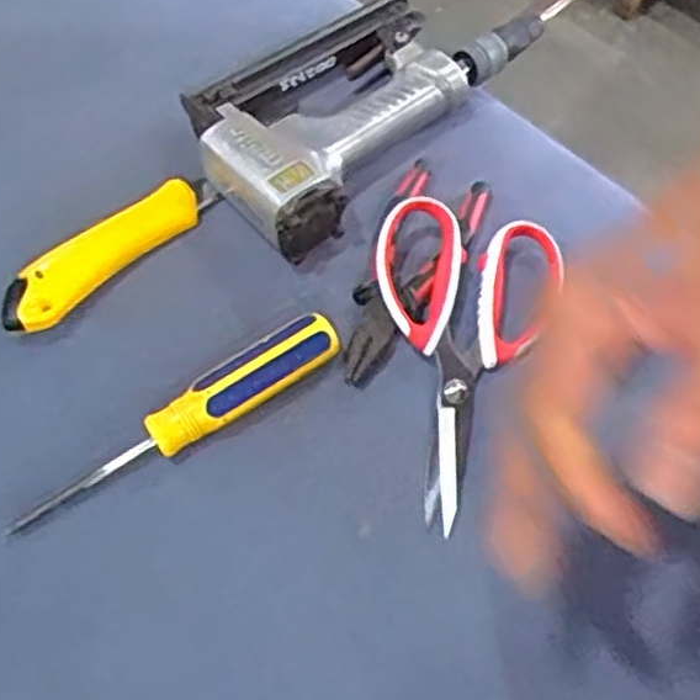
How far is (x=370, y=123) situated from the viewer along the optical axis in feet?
1.740

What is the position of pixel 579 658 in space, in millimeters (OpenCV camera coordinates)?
(113, 151, 416)

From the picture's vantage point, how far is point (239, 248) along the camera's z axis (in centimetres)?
51.8

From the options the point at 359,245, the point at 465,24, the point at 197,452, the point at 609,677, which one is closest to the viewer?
the point at 609,677

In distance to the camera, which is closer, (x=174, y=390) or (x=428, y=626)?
(x=428, y=626)

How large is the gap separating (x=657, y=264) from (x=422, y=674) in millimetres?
237

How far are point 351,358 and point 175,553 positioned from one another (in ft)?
0.465

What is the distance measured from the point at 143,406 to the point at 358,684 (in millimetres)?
187

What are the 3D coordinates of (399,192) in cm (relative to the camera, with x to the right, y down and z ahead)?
(3.1, -9.7, 52.4)

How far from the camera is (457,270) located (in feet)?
1.596

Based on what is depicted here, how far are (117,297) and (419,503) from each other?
0.213 m

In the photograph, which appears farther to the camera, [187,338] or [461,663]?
[187,338]

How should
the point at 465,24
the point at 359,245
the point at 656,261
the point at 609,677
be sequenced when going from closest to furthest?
the point at 656,261, the point at 609,677, the point at 359,245, the point at 465,24

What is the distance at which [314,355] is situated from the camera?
464mm

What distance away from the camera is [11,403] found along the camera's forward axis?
476 mm

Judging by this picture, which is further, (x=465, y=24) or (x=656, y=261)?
(x=465, y=24)

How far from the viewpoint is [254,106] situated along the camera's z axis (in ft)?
1.811

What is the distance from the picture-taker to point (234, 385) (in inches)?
17.77

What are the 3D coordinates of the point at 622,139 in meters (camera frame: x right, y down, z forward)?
(0.513, -0.395, 1.608)

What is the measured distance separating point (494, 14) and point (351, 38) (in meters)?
1.100

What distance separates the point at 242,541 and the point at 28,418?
0.462 ft

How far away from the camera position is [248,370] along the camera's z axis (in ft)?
1.489

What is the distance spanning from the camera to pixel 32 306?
1.545 ft
